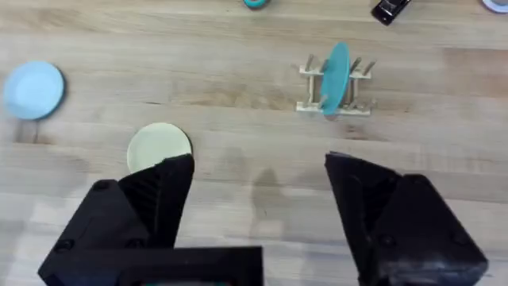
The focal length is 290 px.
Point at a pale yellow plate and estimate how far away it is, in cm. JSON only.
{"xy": [159, 146], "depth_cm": 52.2}
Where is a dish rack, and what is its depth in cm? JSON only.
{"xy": [311, 106], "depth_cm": 50.7}
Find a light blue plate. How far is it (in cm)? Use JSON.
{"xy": [32, 90], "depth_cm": 54.8}
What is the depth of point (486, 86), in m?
0.515
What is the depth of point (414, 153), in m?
0.500
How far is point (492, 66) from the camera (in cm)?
52.1
